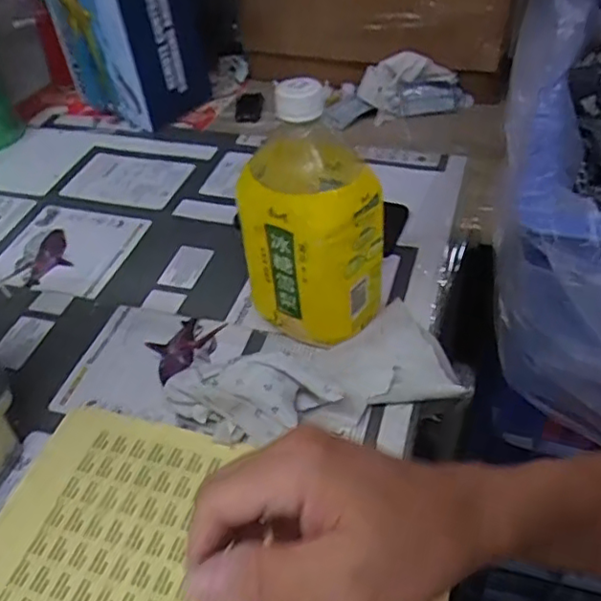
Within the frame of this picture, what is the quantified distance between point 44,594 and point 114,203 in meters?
0.412

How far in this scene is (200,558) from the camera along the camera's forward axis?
0.861 ft

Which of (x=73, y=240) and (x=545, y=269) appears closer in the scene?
(x=545, y=269)

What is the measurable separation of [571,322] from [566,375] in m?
0.064

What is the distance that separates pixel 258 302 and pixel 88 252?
8.61 inches

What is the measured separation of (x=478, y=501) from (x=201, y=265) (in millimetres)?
394

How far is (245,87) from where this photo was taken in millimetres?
885

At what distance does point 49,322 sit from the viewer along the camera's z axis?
1.823 ft

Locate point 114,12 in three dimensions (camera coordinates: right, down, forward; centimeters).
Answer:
(-20.6, -31.8, 69.5)

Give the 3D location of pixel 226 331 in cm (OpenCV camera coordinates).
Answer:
(-6.4, 2.7, 53.9)

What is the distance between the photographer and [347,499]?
257mm

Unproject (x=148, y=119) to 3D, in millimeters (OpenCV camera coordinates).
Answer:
(-188, -225, 780)

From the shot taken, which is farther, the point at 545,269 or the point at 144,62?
the point at 144,62

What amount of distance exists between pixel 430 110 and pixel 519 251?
35.7 cm

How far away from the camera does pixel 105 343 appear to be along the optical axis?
53.8 cm

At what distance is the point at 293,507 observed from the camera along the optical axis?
26.0 cm

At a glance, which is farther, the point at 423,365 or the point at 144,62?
the point at 144,62

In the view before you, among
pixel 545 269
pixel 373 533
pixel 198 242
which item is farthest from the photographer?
pixel 198 242

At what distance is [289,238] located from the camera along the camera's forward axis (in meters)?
0.438

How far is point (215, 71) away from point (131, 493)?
2.201ft

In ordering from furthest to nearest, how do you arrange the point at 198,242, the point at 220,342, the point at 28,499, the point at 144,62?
the point at 144,62 > the point at 198,242 > the point at 220,342 > the point at 28,499

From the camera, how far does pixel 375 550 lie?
0.830ft

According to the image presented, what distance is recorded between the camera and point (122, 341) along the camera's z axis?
540mm
